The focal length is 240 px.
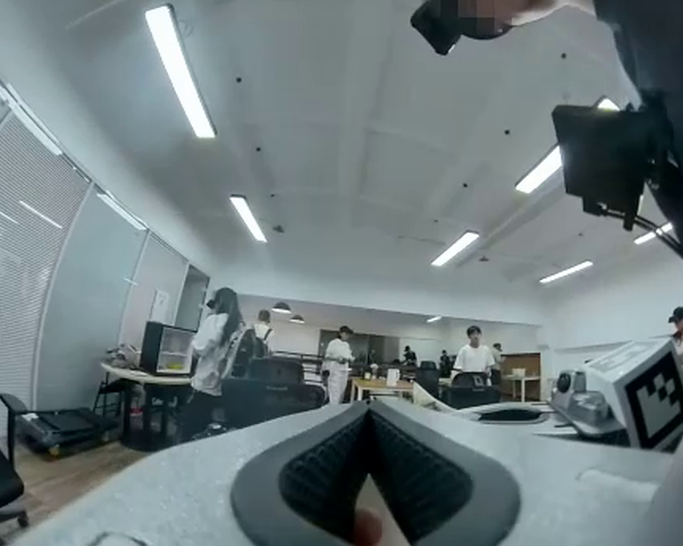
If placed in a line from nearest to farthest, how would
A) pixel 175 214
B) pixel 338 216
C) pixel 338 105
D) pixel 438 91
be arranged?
pixel 438 91 < pixel 338 105 < pixel 175 214 < pixel 338 216

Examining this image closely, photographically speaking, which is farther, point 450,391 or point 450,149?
point 450,149

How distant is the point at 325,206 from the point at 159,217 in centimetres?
274.9

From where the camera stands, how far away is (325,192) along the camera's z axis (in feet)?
13.426

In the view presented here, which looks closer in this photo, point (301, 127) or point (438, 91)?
point (438, 91)

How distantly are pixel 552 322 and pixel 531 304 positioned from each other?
0.718 m

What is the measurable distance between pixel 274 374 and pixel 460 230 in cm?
435.5

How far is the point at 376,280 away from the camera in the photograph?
207.59 inches

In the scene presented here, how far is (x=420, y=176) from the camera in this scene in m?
3.394

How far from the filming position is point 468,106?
2194mm

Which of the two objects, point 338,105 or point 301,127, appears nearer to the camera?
point 338,105

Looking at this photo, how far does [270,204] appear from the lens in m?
4.543

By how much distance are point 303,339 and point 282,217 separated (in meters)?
2.927

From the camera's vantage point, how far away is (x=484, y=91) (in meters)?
1.953

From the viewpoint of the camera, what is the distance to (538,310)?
5.041m

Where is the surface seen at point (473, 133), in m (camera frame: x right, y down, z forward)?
(1.558, -1.744, 2.455)

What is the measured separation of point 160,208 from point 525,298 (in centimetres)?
781.4

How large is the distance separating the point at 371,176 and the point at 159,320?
3.899 metres

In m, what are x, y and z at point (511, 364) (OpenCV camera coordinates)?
(4.291, 2.344, 4.954)

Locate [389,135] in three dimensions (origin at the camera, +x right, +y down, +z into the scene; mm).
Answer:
(578, -1798, 2846)

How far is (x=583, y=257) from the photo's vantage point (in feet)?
12.366

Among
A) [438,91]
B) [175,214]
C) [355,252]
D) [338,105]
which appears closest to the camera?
[438,91]

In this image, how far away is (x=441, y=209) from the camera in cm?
392.6
